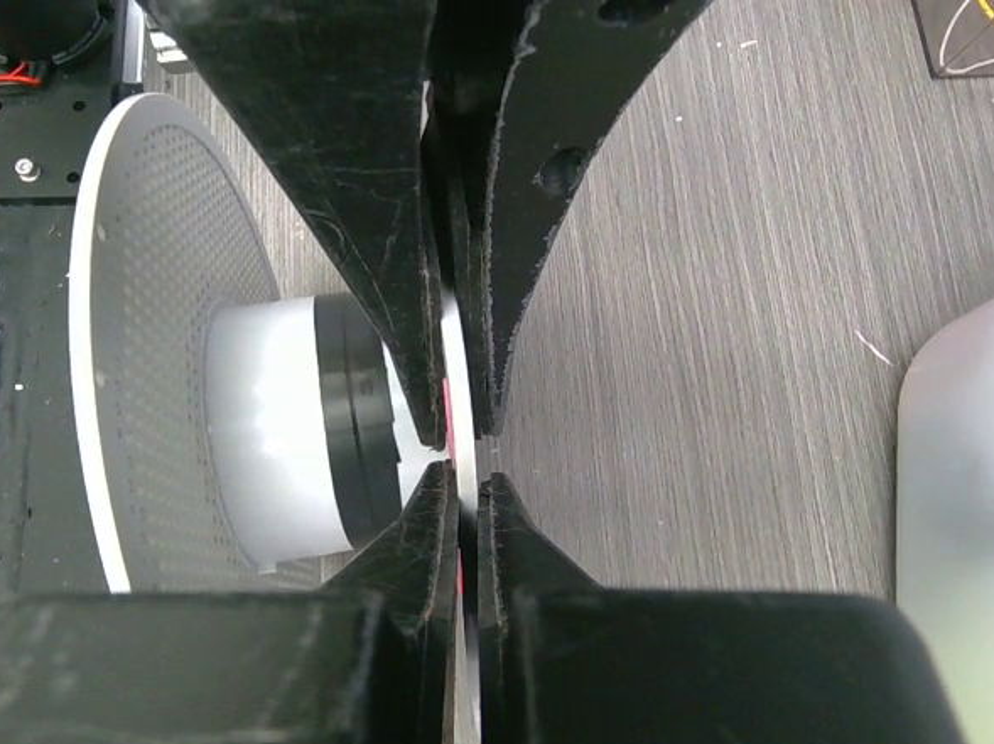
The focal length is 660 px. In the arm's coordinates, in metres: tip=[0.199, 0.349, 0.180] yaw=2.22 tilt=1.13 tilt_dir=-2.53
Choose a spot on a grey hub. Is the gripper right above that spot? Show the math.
Grey hub: at (270, 431)
Spot straight below the gripper: (450, 530)
Error right in the picture ≈ -0.052 m
Error up in the picture ≈ 0.016 m
Picture right, in the arm's axes = (cos(yaw), sin(yaw)) = (cos(2.22), sin(2.22)) = (-0.605, 0.797)
Picture up, in the arm's axes = (-sin(yaw), cos(yaw)) = (-0.797, -0.605)
Move = error right × picture right + error up × picture up = -0.052 × (-0.605, 0.797) + 0.016 × (-0.797, -0.605) = (0.019, -0.051) m
New position = tip + move = (0.199, 0.349) + (0.019, -0.051) = (0.218, 0.298) m
Length of the move = √(0.019² + (-0.051)²) = 0.054 m
Lined up (within 0.02 m)? 0.054 ≥ 0.02, so no
